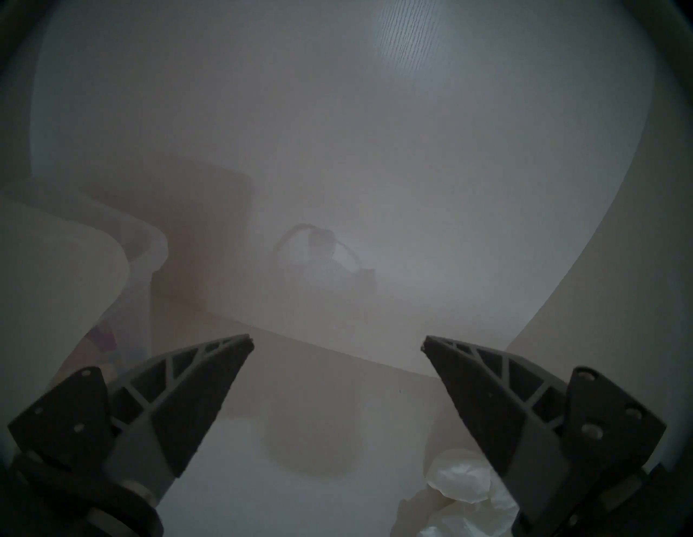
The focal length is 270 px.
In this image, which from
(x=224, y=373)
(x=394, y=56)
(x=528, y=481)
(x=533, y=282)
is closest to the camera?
(x=528, y=481)

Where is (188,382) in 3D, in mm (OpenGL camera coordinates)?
(-43, -33, -69)

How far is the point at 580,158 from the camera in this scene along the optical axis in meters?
0.280

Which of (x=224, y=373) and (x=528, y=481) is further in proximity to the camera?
(x=224, y=373)

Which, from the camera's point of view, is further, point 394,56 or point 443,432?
point 443,432

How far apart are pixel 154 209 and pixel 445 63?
440 millimetres

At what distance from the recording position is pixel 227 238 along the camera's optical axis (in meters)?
0.389

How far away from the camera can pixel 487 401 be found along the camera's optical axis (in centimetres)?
7.0

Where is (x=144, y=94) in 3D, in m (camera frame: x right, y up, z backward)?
(-0.261, 0.225, -0.289)

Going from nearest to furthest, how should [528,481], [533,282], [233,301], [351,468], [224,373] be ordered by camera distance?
[528,481] → [224,373] → [351,468] → [533,282] → [233,301]

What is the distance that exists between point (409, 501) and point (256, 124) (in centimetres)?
52.0

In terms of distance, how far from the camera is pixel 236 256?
0.404 m

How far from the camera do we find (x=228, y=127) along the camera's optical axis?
1.013 feet

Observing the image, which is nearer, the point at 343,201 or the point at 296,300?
the point at 343,201

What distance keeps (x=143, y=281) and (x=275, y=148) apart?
0.213 meters

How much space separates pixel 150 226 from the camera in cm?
25.3

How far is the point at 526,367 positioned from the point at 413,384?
452 millimetres

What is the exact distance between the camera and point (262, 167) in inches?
13.07

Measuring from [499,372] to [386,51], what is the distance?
0.317 metres

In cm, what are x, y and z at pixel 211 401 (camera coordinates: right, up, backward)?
(-4.2, -4.4, -7.9)

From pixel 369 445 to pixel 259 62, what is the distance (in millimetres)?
515

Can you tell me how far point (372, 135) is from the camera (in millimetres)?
301

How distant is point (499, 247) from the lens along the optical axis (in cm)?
35.4
